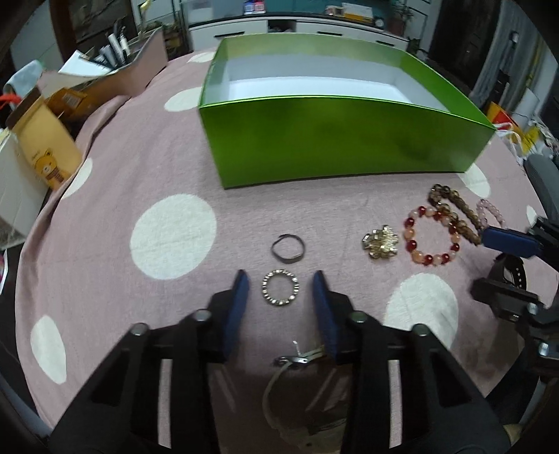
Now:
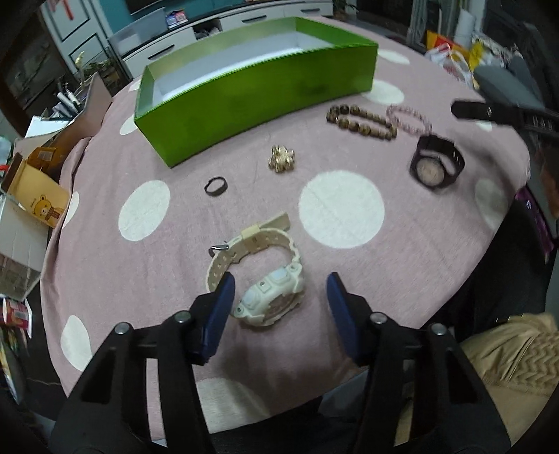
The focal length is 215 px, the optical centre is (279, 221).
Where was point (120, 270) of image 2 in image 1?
[121, 305]
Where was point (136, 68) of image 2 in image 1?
[199, 42]
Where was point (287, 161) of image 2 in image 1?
[390, 249]
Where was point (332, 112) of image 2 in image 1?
[436, 192]
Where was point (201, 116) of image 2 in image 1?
[298, 141]
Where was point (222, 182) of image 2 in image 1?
[298, 245]
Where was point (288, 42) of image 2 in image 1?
[387, 76]
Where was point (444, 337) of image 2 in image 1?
on the gripper
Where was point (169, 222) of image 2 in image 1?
[208, 274]
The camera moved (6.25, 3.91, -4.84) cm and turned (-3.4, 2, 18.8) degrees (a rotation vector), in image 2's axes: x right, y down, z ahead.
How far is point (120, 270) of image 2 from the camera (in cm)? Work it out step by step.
Match in image 1: (121, 305)
Lens distortion: too large to triangulate
Depth by eye ≈ 16.2 cm
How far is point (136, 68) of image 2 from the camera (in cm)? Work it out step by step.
Match in image 1: (199, 42)
Lens distortion: too large to triangulate
Depth by eye ≈ 107.9 cm
